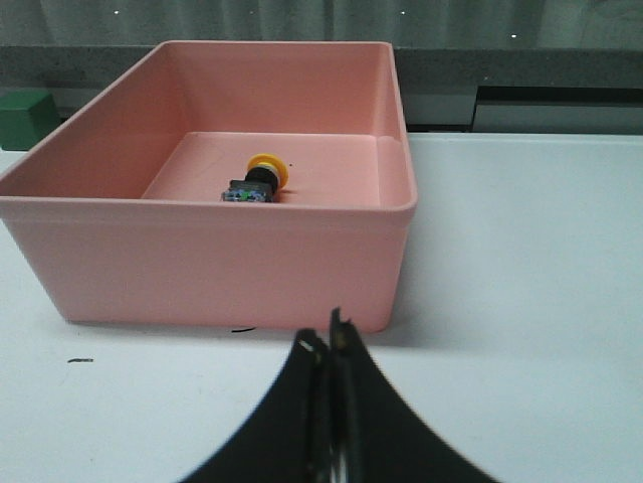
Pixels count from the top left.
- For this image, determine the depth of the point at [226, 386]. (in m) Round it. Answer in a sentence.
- The camera is separated from the point at [226, 386] by 0.29 meters.
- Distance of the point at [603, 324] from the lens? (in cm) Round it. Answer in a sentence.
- Looking through the camera, the point at [603, 324] is about 32 centimeters away.
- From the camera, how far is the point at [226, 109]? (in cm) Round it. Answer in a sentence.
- In this image, the depth of the point at [226, 109] is roughly 55 centimeters.
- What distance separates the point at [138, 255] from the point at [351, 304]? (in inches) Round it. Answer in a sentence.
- The actual distance between the point at [138, 255] and the point at [351, 304] is close to 5 inches.
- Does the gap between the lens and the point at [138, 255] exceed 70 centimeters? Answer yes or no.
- no
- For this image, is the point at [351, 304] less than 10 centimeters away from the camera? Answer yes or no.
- no
